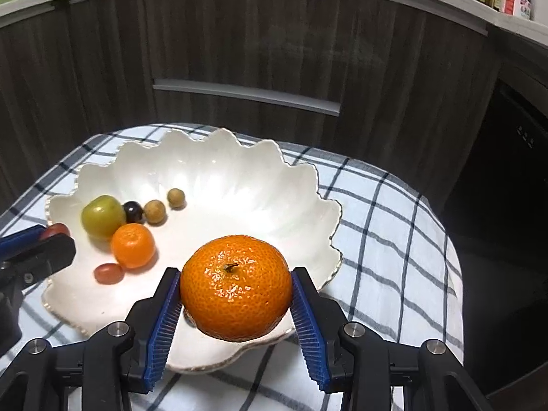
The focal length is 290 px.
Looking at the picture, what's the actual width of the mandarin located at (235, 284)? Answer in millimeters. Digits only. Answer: 42
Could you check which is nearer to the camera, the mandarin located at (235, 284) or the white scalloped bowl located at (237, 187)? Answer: mandarin
